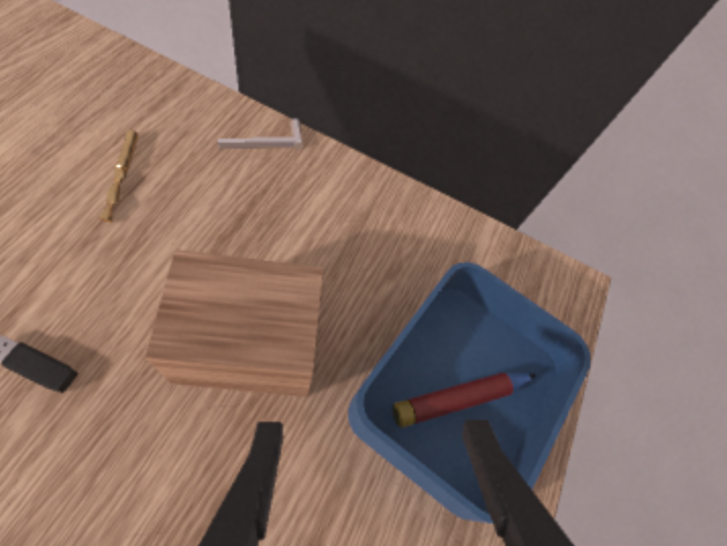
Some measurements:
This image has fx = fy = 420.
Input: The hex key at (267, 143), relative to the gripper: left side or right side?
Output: For the hex key at (267, 143), it's left.
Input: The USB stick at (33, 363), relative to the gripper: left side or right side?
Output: Left, no doubt.
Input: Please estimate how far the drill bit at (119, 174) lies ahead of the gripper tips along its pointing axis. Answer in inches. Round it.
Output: Around 7 inches to go.
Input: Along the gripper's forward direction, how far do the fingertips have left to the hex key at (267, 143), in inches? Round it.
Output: Estimated 9 inches.
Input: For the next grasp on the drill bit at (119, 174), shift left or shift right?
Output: Left, no doubt.
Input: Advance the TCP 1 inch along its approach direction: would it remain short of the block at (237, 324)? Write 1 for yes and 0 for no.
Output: 1
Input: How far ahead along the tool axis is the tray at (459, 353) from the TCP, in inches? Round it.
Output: 4 inches along the approach axis.
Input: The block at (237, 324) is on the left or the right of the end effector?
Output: The answer is left.
